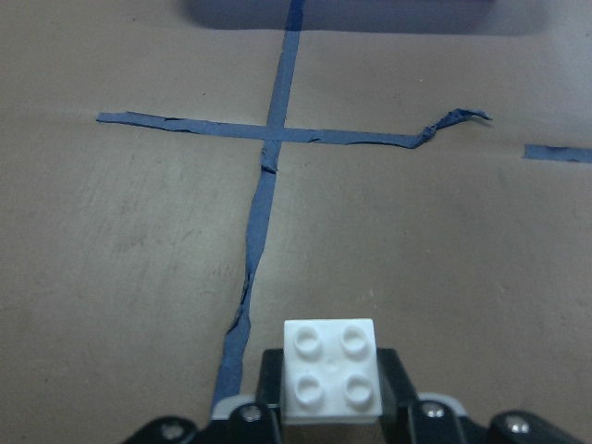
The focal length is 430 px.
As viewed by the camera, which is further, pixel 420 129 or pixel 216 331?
pixel 420 129

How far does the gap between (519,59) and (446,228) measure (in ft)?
0.459

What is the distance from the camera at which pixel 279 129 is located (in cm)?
24.2

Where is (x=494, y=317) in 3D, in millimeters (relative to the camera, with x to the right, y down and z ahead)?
(84, 41, 184)

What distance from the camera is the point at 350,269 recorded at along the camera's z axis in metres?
0.197

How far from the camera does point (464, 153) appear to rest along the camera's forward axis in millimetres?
232

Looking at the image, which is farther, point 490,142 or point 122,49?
point 122,49

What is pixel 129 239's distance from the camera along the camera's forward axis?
0.207 meters

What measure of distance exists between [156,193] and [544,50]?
255mm

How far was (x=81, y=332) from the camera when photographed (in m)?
0.183

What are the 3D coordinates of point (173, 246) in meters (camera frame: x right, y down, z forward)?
(-0.059, 0.012, 0.204)

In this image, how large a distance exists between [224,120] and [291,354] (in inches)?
5.82

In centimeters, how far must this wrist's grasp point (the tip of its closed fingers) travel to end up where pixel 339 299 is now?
3.8

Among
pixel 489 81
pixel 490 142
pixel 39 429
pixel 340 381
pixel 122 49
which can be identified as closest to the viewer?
pixel 340 381

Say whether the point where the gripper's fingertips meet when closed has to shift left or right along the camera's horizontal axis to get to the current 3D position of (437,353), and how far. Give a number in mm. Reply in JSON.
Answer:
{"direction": "right", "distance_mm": 45}

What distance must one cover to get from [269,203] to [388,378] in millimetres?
108

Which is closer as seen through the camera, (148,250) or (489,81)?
(148,250)

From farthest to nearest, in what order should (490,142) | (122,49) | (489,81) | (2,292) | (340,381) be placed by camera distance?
(122,49) → (489,81) → (490,142) → (2,292) → (340,381)

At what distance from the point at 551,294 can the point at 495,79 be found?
13.9 centimetres

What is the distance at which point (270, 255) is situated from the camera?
0.659ft

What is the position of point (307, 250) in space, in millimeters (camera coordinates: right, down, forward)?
(5, 13, 202)

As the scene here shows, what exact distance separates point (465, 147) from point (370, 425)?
151 millimetres

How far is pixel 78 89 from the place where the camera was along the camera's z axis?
0.261m

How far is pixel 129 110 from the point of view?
0.823 feet

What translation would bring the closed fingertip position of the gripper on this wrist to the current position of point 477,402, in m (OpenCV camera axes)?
(0.058, 0.013, 0.007)

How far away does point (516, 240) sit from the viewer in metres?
0.204

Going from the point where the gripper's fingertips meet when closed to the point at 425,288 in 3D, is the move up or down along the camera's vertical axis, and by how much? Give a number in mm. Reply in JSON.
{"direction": "up", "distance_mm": 28}
